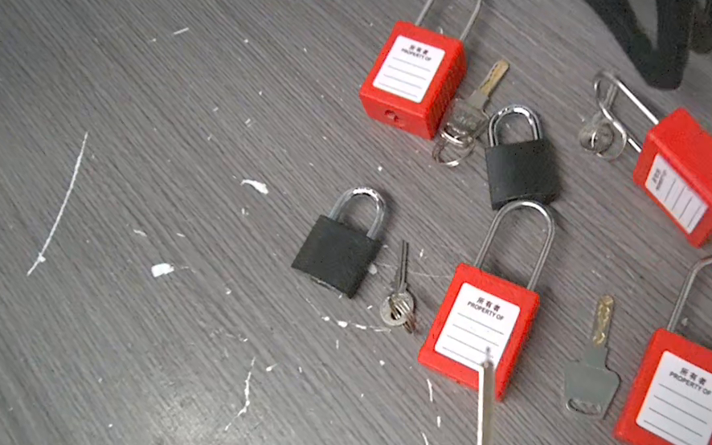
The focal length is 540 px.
Which of the spot at pixel column 603, row 51 and the spot at pixel column 251, row 69 is at the front, depth-wise?
A. the spot at pixel column 251, row 69
B. the spot at pixel column 603, row 51
-> B.
Tell me the distance from the camera to the spot at pixel column 414, row 353.
A. 16.5 cm
B. 36.3 cm
C. 24.5 cm
-> C.
I need to know if the spot at pixel column 677, row 171 is closer than 14 cm to the camera.
A. Yes
B. No
-> B.
If you measured straight from the spot at pixel column 527, row 106 to the spot at pixel column 603, row 51 with a ruler, what would you get?
A. 1.4 cm
B. 2.7 cm
C. 0.7 cm
D. 5.0 cm
-> D.
What is the distance between the camera and the spot at pixel column 527, row 106?
A. 17.4 cm
B. 27.6 cm
C. 11.0 cm
-> B.
How far do you reckon the spot at pixel column 356, row 226 is from the spot at pixel column 139, row 309?
A. 11.4 cm
B. 17.8 cm
C. 7.3 cm
-> A.
Estimate the real-world distance between the spot at pixel column 414, row 353 and the spot at pixel column 251, row 69.
A. 5.3 cm
B. 34.1 cm
C. 9.8 cm
D. 18.3 cm
-> D.
Find the distance between the spot at pixel column 356, row 226 and the camera.
A. 80.7 cm
B. 28.0 cm
C. 47.5 cm
D. 16.5 cm
-> B.
